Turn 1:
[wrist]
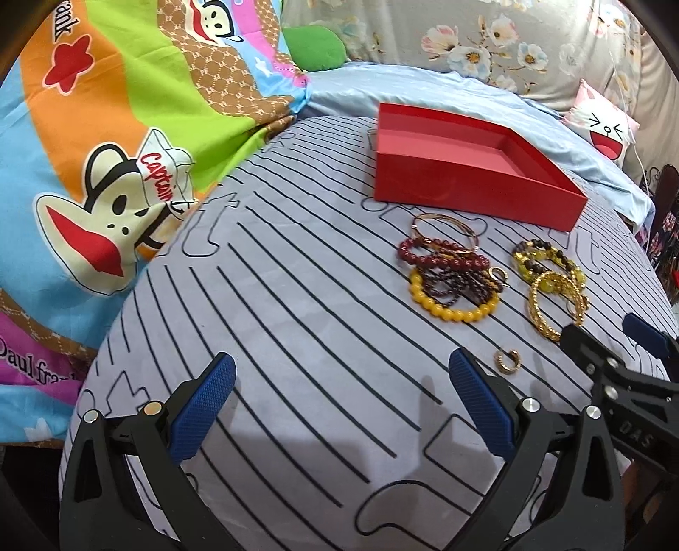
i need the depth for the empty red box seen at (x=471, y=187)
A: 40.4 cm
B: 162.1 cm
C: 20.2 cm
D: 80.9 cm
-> C
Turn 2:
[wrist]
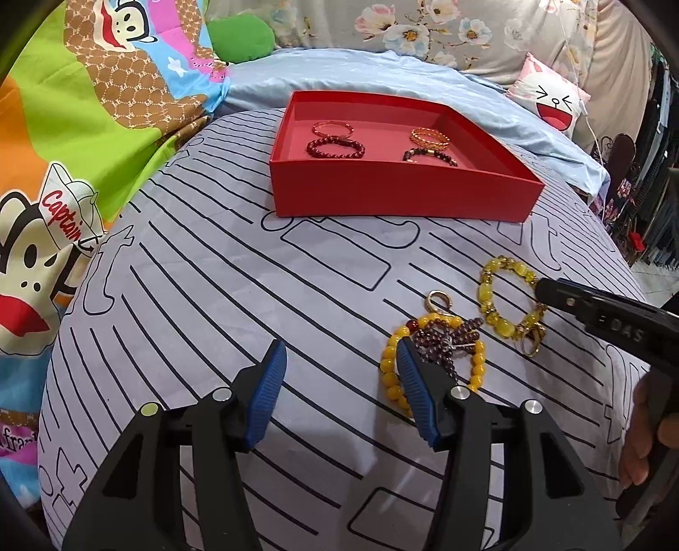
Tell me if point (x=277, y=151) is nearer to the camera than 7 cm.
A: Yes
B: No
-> B
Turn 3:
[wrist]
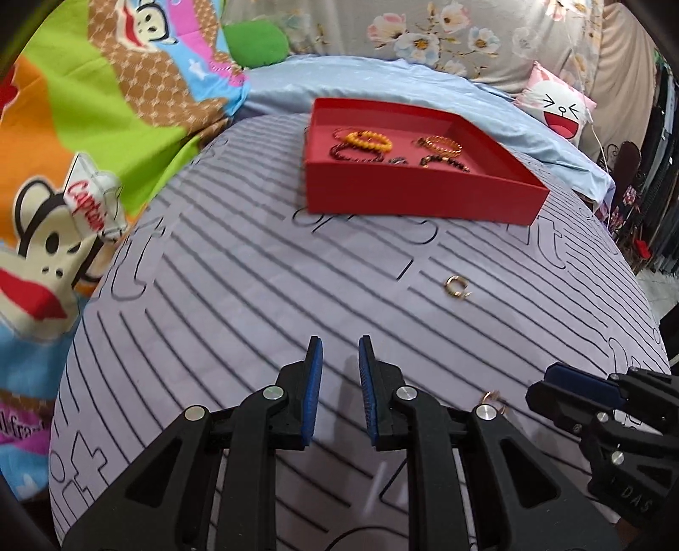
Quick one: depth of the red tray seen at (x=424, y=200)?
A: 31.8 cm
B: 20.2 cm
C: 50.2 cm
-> B
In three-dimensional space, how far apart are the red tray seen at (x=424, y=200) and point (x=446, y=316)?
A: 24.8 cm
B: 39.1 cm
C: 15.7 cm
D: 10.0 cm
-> D
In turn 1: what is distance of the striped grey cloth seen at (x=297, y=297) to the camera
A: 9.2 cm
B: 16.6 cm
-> B
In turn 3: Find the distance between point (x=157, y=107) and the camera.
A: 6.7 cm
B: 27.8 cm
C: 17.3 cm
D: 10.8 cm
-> B
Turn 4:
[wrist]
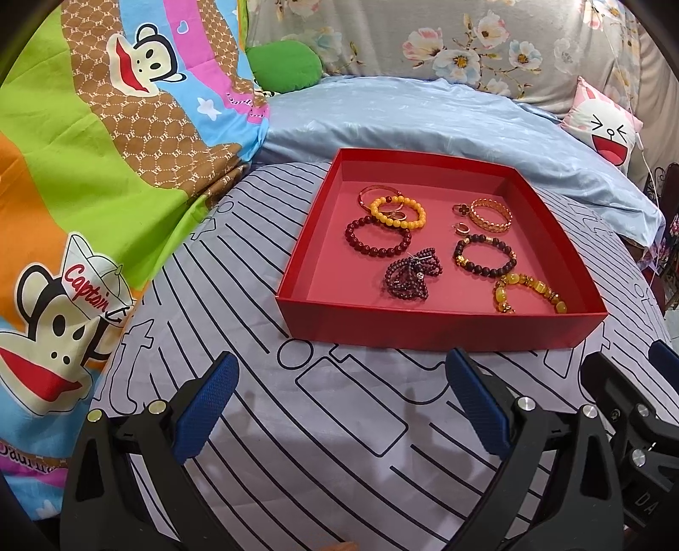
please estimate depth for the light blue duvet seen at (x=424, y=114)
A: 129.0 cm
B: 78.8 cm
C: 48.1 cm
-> C
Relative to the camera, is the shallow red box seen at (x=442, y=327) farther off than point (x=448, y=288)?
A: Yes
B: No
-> B
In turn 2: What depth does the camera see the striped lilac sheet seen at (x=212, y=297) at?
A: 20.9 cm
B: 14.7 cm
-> B
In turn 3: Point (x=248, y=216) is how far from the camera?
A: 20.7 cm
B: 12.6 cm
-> A
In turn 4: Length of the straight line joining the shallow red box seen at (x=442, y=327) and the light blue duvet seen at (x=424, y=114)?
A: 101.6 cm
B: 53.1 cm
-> B
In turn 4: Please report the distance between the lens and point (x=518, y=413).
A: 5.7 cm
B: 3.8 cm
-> A
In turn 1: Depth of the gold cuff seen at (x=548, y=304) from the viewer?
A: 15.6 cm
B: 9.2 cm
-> A
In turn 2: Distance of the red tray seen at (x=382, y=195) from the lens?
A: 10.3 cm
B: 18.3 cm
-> B
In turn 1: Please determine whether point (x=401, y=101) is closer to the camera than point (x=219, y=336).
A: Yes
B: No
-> B
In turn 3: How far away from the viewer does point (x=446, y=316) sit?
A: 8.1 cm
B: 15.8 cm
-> B
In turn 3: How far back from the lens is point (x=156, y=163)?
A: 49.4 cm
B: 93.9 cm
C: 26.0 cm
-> C
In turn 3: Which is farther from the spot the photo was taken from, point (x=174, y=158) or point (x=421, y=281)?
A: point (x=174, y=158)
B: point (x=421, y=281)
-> A
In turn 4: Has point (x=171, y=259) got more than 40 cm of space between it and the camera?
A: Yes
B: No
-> B
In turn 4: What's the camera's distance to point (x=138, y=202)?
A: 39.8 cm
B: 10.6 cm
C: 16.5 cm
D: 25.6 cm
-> D
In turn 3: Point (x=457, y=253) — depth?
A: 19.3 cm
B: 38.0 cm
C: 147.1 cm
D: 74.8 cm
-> A
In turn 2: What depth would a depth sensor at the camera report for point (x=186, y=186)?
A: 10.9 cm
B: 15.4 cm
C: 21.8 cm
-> C
